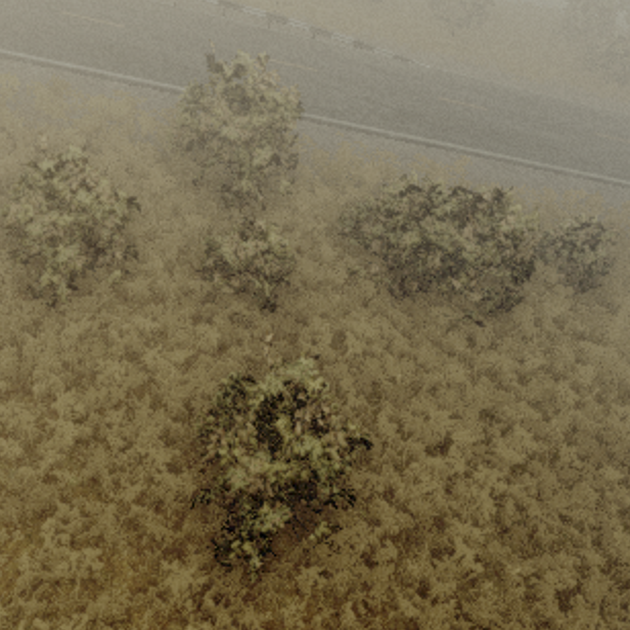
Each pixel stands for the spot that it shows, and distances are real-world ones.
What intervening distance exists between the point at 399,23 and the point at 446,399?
2370 centimetres

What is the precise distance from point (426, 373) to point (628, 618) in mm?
5618

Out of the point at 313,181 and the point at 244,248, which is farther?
the point at 313,181

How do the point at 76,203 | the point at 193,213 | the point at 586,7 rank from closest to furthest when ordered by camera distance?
1. the point at 76,203
2. the point at 193,213
3. the point at 586,7

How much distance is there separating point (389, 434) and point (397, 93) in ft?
53.1

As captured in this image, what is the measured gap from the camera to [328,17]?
2891cm

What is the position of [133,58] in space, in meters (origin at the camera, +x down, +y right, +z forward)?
(-8.75, -6.14, 20.92)

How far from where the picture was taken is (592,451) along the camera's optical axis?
14.5 m

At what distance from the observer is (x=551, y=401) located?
15.6 metres

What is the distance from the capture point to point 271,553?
11.3 m

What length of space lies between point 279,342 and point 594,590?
7250 mm

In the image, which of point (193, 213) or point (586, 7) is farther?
point (586, 7)

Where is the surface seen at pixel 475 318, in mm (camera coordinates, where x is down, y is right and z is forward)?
(-60, 3992, 16622)

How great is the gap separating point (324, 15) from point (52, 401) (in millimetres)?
23388

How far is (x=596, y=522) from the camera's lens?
44.8 ft

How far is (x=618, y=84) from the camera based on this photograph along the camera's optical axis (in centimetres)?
3409

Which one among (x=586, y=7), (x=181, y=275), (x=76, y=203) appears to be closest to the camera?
(x=76, y=203)

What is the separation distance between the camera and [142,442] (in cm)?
1166

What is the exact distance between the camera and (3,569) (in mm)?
10039

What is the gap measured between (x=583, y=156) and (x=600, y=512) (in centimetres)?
1669

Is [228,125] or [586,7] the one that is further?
[586,7]

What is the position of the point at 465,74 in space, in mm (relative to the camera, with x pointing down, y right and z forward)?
(-11228, 6972, 28962)

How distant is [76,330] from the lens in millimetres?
12704
